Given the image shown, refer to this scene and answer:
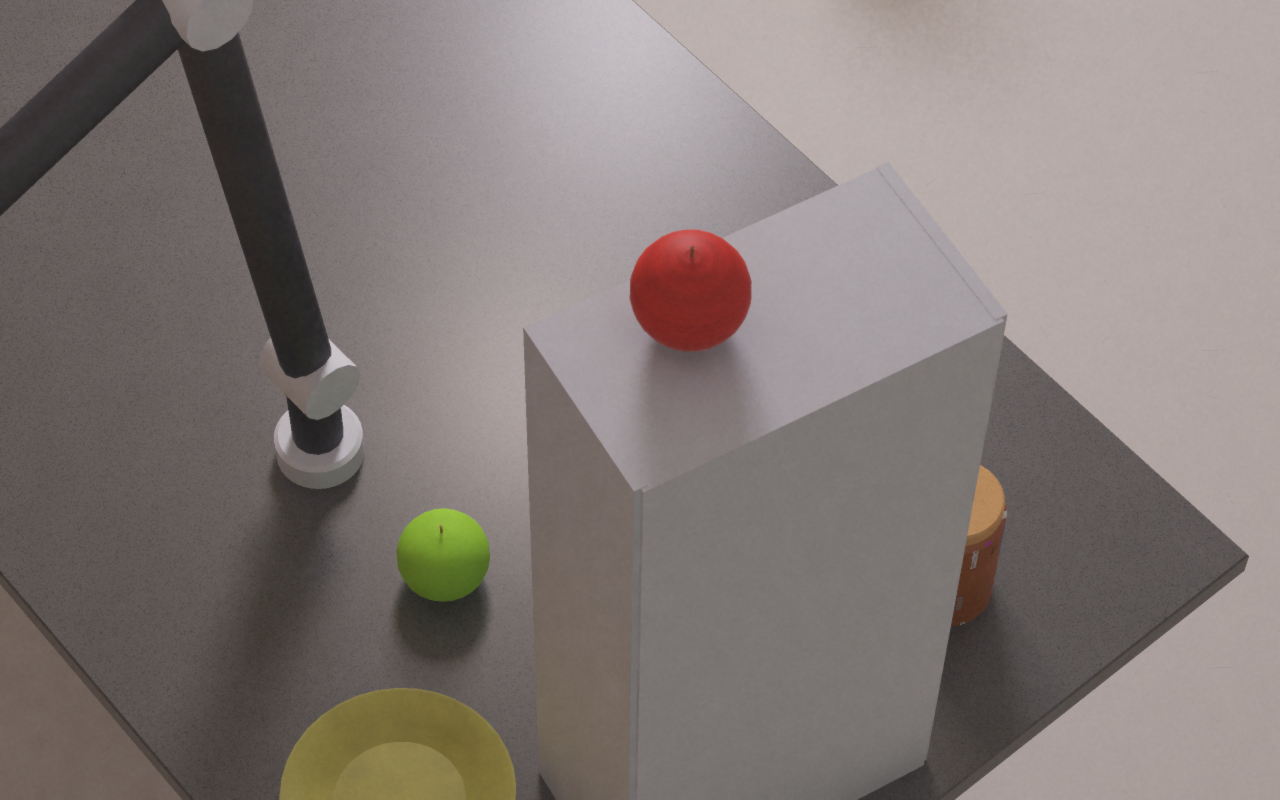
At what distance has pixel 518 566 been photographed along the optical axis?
2818 mm

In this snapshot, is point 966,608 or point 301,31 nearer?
point 966,608

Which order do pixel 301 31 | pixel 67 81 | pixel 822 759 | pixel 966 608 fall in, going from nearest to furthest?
pixel 67 81 → pixel 822 759 → pixel 966 608 → pixel 301 31

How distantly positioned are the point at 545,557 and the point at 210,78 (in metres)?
0.44

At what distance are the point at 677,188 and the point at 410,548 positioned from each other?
519 mm

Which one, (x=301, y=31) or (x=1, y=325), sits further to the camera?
(x=301, y=31)

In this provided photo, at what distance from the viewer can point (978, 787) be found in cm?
369.5

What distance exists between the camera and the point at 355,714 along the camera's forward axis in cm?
271.2

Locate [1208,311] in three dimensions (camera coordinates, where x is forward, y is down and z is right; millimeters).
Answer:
(4091, -116, 743)

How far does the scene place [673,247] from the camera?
6.908ft

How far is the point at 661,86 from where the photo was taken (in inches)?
123.51

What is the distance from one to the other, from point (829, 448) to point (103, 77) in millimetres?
599

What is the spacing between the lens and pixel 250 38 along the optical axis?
316.7 centimetres

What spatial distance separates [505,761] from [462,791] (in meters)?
0.04

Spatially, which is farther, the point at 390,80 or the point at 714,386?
the point at 390,80

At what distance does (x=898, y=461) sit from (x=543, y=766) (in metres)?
0.57

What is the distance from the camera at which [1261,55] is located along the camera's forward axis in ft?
14.24

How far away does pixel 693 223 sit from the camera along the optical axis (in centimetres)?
304.0

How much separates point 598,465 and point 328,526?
2.472ft

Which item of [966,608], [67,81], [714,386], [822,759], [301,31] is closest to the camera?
[714,386]

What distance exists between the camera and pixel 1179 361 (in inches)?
159.26

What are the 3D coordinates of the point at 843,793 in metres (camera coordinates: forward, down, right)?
(2.663, 0.335, 0.173)

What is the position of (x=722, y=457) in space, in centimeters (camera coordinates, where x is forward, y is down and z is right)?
(210.4, 3.9, 5.5)
